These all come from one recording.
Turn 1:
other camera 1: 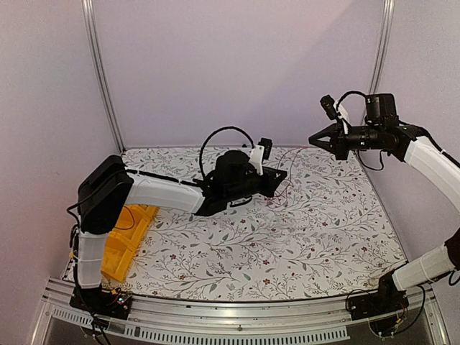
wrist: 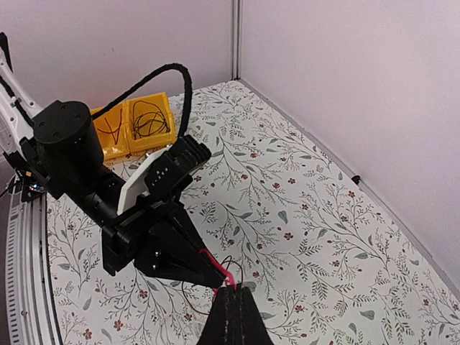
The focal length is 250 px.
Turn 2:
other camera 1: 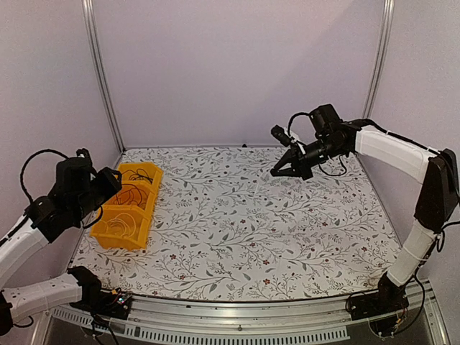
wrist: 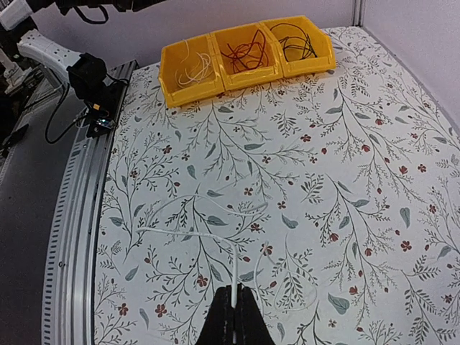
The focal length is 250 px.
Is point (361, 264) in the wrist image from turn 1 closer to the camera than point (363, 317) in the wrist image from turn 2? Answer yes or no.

no

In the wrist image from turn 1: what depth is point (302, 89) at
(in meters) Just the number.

0.646

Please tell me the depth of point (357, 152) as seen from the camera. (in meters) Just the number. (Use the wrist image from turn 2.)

0.365

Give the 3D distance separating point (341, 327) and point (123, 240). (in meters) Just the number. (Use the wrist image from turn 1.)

0.370

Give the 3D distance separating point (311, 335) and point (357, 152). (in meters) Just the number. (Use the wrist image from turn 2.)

0.282

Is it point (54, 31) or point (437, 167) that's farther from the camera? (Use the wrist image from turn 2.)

point (54, 31)

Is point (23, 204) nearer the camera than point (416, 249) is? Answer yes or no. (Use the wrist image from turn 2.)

no

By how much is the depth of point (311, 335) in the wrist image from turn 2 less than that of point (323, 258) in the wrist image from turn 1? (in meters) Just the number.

0.174

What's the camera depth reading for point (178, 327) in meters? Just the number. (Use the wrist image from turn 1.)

0.332

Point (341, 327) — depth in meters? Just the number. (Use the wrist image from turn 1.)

0.323

